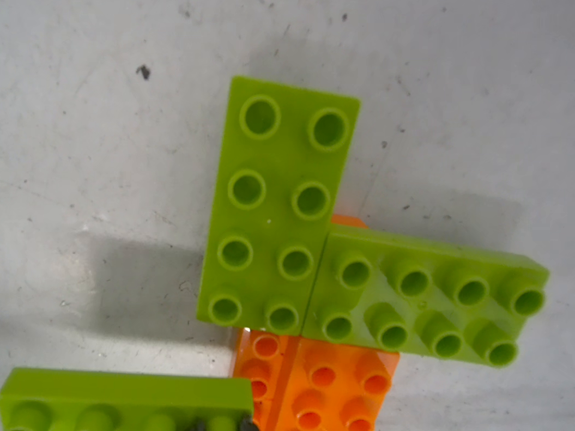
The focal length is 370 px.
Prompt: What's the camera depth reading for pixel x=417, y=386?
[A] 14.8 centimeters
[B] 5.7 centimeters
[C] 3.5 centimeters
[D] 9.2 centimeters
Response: A

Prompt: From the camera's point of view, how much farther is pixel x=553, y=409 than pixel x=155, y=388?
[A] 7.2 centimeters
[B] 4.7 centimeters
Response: A

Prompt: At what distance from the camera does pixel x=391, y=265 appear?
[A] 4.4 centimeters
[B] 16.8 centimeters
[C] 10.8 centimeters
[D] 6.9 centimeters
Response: C

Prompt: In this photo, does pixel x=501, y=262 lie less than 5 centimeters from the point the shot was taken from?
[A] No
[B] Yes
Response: A

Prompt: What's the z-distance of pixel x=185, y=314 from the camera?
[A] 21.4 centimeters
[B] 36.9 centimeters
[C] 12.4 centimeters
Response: C

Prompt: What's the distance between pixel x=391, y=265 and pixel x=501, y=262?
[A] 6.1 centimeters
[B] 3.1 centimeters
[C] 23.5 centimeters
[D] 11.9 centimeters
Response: B

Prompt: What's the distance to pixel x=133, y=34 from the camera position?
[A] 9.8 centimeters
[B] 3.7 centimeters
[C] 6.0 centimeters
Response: A

